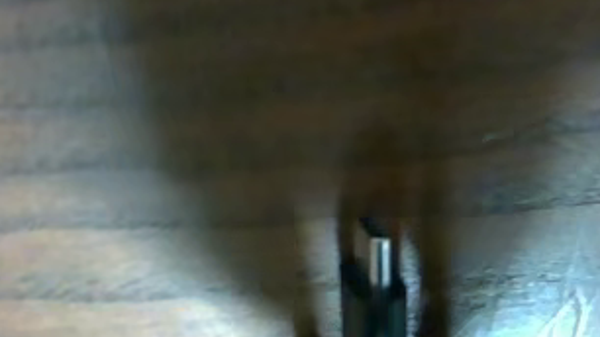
Given 5 cm, is the spot at pixel (459, 240) nearer the camera than that? Return a boolean. -> false
Any idea how far the spot at pixel (250, 71) is from the spot at pixel (406, 267)? -> 3.2 cm
What is the distance between the camera and the spot at pixel (250, 71)? -> 7.1 cm
